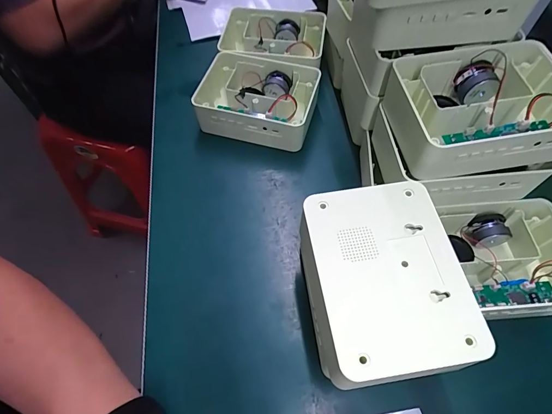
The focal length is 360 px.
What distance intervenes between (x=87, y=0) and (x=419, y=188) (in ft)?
2.459

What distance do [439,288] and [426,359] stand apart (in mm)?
49

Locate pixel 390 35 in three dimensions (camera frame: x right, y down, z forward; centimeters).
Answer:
(10.2, -15.3, 31.6)

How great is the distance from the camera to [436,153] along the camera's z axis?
0.281m

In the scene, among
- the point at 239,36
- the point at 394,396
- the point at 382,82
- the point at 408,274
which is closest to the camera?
the point at 408,274

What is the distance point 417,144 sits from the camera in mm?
290

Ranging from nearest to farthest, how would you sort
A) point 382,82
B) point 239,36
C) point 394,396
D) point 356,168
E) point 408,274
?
point 408,274 → point 394,396 → point 382,82 → point 356,168 → point 239,36

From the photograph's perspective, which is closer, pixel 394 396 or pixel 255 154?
pixel 394 396

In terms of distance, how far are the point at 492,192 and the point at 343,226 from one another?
0.167 m

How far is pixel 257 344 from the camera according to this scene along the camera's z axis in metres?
0.340

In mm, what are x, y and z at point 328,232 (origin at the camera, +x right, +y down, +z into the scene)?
(40, 20, 271)

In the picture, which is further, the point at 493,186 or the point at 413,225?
the point at 493,186

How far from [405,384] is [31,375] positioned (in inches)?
12.05

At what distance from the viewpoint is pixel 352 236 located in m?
0.269

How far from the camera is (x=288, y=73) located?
0.465m

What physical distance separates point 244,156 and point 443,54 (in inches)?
9.72

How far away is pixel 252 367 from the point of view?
1.085 feet

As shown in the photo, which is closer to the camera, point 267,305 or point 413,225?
point 413,225

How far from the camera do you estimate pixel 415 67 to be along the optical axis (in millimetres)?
327

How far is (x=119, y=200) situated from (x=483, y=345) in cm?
102.4

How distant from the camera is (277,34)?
0.514 m

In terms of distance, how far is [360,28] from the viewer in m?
0.354

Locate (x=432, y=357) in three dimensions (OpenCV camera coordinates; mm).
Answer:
(100, 96, 227)
